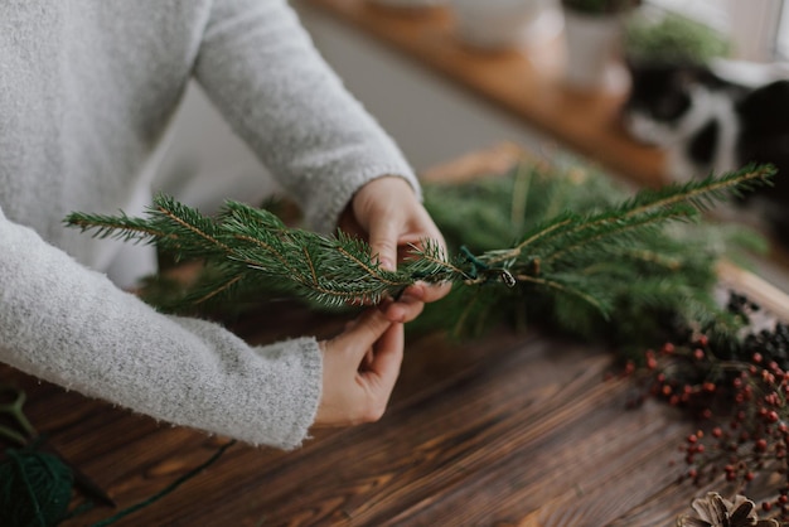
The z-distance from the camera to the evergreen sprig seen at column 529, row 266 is 111 cm.
